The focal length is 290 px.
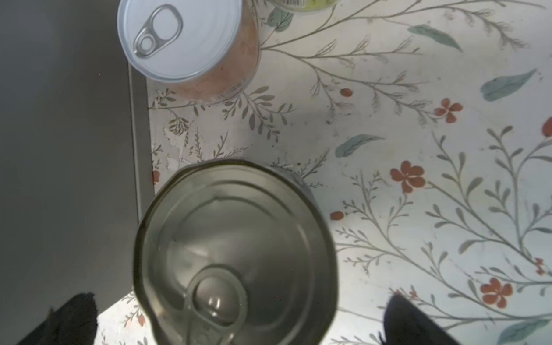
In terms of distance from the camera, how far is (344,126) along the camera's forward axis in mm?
207

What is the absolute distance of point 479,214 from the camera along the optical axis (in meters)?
0.20

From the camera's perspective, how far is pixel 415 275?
0.20 meters

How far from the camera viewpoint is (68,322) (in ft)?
0.25

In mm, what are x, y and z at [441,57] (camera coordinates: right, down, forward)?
(106, -71, 200)

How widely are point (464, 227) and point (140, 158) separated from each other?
22.1 cm

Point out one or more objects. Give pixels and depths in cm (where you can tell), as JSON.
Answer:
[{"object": "dark metal-lidded can", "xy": [234, 274]}, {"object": "pink-labelled can", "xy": [185, 15], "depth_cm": 15.4}]

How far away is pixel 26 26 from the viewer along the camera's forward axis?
0.12 metres

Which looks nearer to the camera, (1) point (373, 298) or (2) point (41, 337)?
(2) point (41, 337)

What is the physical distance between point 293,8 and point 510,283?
0.21 m

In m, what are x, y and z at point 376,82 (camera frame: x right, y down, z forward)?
(0.066, -0.058, 0.204)

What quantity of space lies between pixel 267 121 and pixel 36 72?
139 millimetres

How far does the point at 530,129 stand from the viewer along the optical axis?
0.646 feet

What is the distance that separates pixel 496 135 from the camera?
199 millimetres

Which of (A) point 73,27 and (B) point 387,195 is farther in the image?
(B) point 387,195

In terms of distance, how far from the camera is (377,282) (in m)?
0.21

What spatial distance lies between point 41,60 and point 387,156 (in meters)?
0.21
